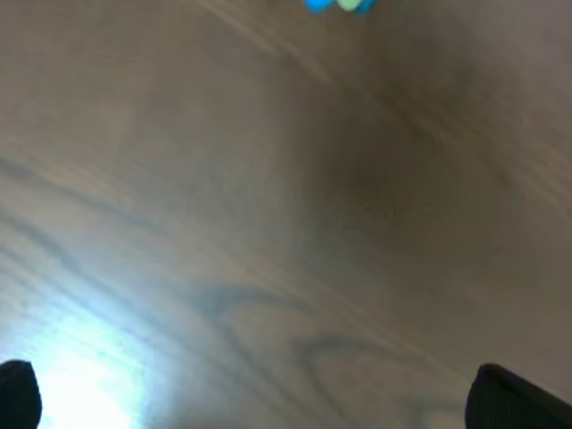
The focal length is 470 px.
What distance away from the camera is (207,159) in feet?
1.31

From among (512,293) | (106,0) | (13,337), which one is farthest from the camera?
(512,293)

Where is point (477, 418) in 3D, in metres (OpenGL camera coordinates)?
(0.037, -0.040, -0.094)

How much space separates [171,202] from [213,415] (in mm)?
182

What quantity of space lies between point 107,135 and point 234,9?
0.16 meters

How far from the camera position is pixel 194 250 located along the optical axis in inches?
15.44

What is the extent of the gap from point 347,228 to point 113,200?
0.20 meters

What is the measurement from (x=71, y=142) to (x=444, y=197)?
0.33 meters

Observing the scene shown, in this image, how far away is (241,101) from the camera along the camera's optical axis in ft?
1.33

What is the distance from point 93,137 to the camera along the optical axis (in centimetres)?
38.3

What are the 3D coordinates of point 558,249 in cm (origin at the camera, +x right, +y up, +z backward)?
(24.9, -3.2, -44.9)

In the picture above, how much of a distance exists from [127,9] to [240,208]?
197 millimetres

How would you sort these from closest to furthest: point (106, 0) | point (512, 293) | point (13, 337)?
point (13, 337)
point (106, 0)
point (512, 293)

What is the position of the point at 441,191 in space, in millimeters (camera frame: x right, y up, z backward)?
(138, 21, -432)

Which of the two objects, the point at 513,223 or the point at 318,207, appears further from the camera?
the point at 513,223

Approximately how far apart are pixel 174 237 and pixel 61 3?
0.725ft

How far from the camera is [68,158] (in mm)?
378

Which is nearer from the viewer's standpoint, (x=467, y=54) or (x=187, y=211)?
(x=187, y=211)

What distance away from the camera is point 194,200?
0.39 m

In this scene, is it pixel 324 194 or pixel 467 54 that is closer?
pixel 324 194

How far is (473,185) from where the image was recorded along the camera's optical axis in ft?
1.44

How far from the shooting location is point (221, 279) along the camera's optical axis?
39.5cm

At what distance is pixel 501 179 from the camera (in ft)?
1.45
